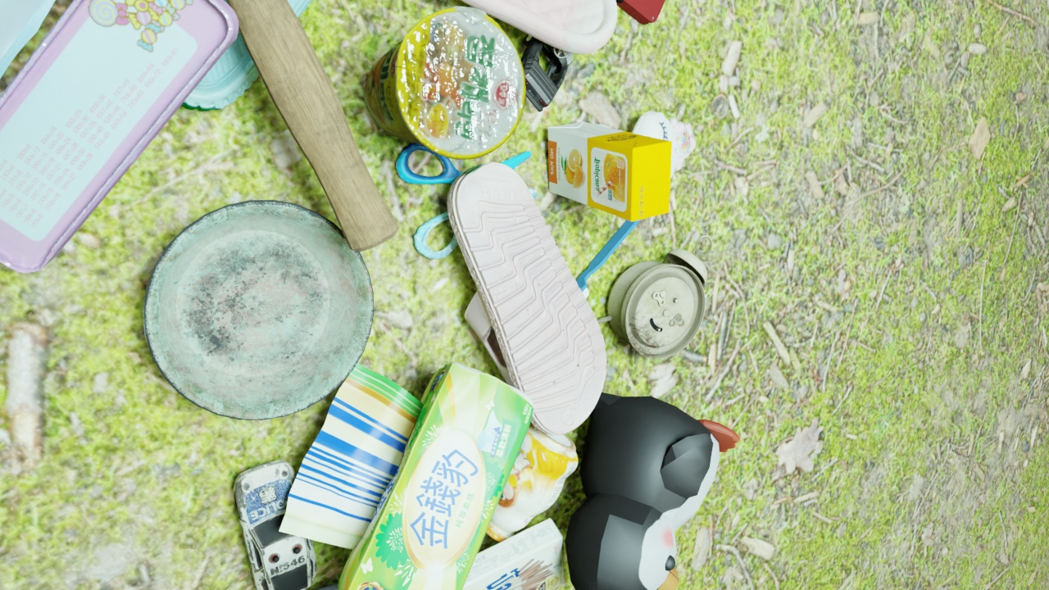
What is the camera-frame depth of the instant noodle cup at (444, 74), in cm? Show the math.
Edges: (363, 84), (525, 84)
Physical size parallel to the image plane ≈ 11.8 cm
Size in the image = 525 − 363 = 162 px
Focal length ≈ 750 px
Depth = focal length × physical size / size in the image = 750 × 11.8 / 162 = 54.6 cm
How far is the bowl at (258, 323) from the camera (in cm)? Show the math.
Edges: (143, 309), (373, 309)
Physical size parallel to the image plane ≈ 16.7 cm
Size in the image = 373 − 143 = 230 px
Depth = focal length × physical size / size in the image = 750 × 16.7 / 230 = 54.5 cm
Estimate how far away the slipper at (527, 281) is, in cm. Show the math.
Edges: (463, 174), (586, 421)
Physical size parallel to the image plane ≈ 23.7 cm
Size in the image = √((586 − 463)² + (421 − 174)²) = 276 px
Depth = focal length × physical size / size in the image = 750 × 23.7 / 276 = 64.4 cm
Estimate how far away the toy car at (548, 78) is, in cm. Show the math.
Edges: (563, 51), (536, 110)
Physical size parallel to the image plane ≈ 5.4 cm
Size in the image = √((563 − 536)² + (110 − 51)²) = 65 px
Depth = focal length × physical size / size in the image = 750 × 5.4 / 65 = 62.3 cm
